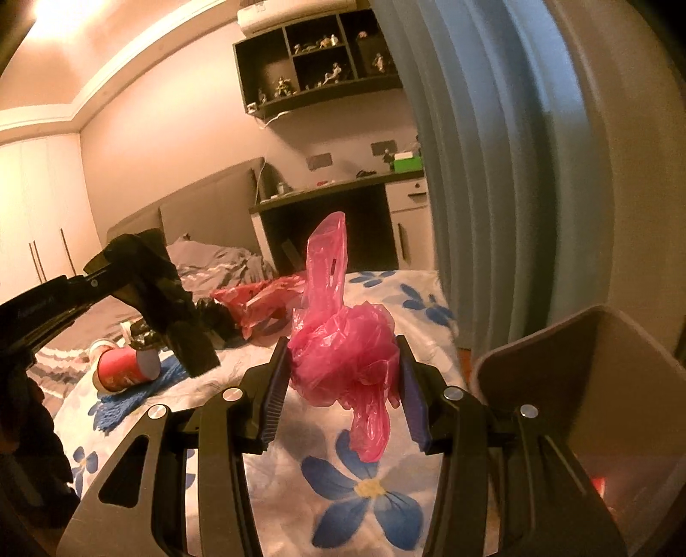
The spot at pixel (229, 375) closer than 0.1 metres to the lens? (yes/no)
No.

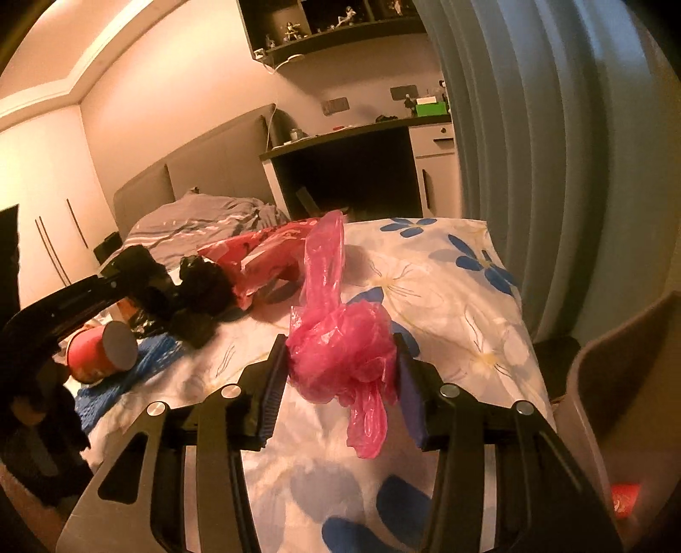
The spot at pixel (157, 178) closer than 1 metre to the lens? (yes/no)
No.

